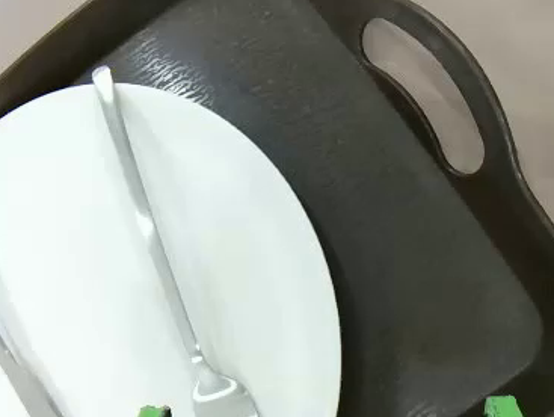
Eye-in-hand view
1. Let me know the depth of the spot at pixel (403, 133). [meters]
0.24
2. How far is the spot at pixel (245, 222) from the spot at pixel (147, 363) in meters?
0.08
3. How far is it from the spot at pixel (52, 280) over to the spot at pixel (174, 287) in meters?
0.07
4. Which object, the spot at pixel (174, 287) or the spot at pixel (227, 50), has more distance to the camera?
spot at pixel (227, 50)
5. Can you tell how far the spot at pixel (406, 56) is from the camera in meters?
0.25
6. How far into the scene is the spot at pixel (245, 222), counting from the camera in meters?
0.23
